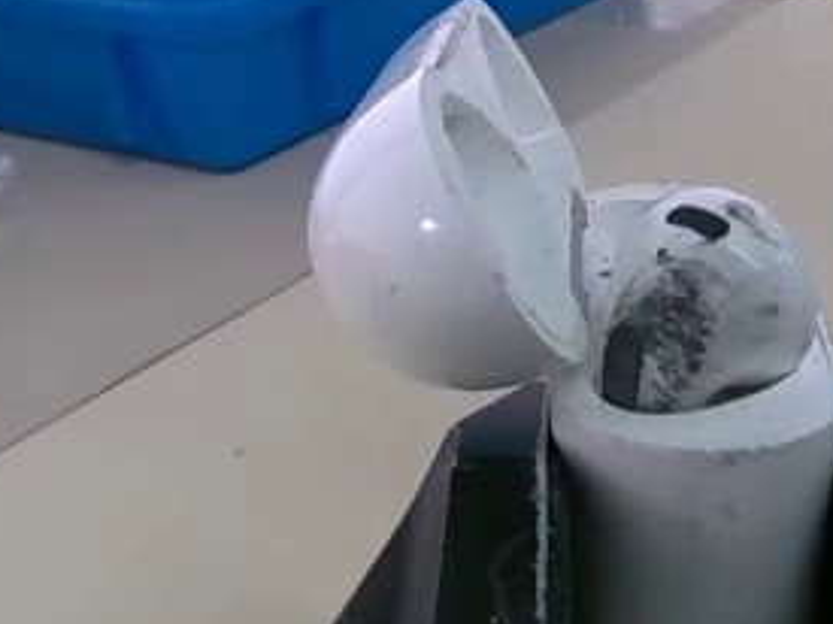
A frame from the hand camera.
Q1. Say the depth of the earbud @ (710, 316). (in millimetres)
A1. About 73 millimetres from the camera.

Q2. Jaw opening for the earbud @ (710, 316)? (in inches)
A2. About 0.5 inches across.

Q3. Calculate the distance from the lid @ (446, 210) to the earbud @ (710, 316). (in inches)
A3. Roughly 0.7 inches in a straight line.

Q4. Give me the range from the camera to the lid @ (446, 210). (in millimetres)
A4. About 67 millimetres.

